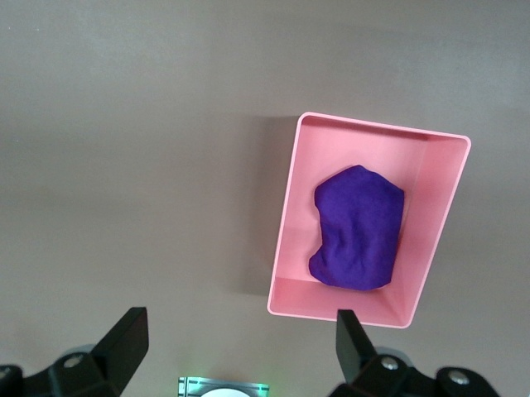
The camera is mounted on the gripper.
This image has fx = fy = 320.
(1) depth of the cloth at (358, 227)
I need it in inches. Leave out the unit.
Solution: 22.1
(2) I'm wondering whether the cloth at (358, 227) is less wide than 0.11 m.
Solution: nope
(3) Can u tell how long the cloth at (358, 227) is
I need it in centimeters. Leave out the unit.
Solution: 22.3
